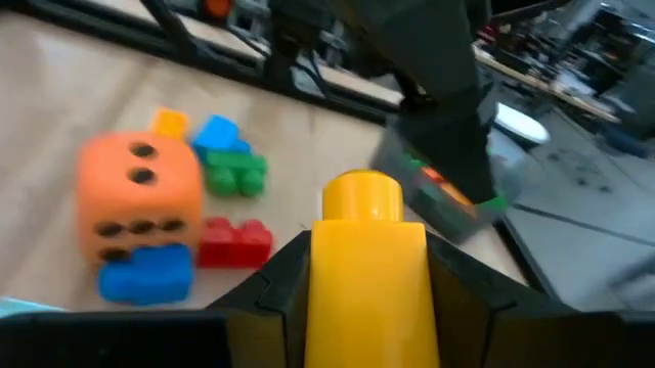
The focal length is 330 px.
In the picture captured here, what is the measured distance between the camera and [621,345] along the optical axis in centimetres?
3.5

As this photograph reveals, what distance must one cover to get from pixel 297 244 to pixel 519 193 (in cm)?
46.4

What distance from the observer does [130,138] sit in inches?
9.82

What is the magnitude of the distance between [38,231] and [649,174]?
580.5cm

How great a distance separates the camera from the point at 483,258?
0.45 metres

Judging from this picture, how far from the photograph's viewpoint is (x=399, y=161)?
0.46 m

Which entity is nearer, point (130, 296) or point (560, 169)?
point (130, 296)

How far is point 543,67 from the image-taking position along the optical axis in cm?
239.8

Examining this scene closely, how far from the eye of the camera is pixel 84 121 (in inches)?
13.88

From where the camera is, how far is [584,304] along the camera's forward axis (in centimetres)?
195.1

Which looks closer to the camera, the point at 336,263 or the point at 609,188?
the point at 336,263

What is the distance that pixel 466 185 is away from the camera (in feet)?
0.49

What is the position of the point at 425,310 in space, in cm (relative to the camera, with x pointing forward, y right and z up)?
(8.1, 2.4, -3.1)

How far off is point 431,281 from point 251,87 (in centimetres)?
51.4

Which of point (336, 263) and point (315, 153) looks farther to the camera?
point (315, 153)

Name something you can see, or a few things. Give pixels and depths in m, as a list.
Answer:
- yellow block (364, 268): 0.085 m

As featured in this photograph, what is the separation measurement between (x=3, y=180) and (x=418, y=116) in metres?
0.34

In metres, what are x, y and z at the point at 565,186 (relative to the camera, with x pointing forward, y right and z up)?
(3.201, 2.313, -0.013)
